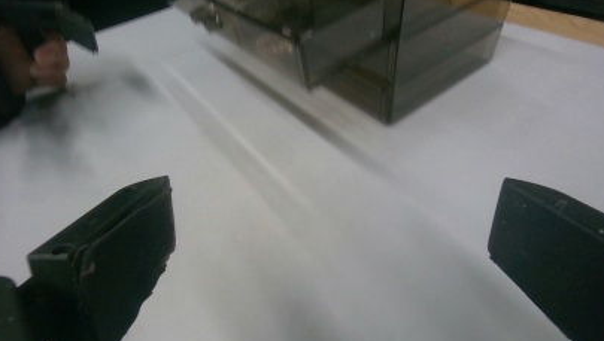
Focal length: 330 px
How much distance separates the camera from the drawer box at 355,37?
Estimated at 18.4 cm.

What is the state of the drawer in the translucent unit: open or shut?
Open.

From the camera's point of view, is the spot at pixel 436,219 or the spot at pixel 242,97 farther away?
I think the spot at pixel 242,97.

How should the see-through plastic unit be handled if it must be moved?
Gently, keeping it level and supported.

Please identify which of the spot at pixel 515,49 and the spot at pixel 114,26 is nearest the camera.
Closer: the spot at pixel 515,49

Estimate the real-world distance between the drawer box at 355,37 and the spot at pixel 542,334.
That's roughly 17.4 cm.

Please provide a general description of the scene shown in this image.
A smoky, translucent drawer unit rests on a white surface near the top of the view. Two dark gripper jaws are visible at the lower left and right edges, and a blurred dark object appears at the upper left.

